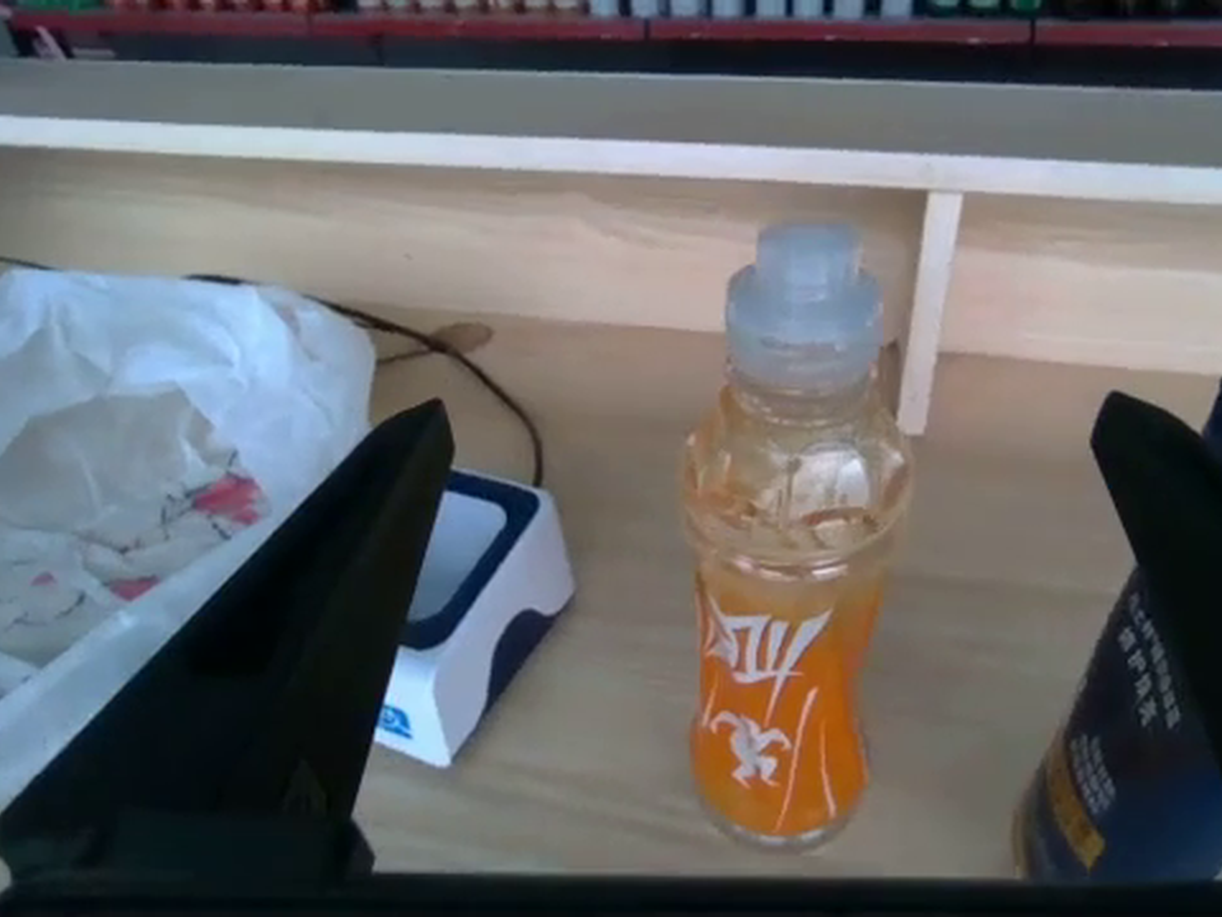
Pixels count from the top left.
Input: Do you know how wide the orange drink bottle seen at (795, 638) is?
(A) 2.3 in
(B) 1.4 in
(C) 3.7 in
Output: A
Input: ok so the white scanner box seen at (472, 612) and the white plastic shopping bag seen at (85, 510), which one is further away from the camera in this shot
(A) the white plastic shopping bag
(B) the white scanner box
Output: A
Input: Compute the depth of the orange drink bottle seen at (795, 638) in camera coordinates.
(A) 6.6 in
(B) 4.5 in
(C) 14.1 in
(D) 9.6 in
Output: D
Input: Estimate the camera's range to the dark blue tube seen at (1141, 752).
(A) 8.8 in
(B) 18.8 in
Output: A
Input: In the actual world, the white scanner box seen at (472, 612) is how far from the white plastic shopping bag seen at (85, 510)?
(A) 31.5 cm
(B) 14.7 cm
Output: A
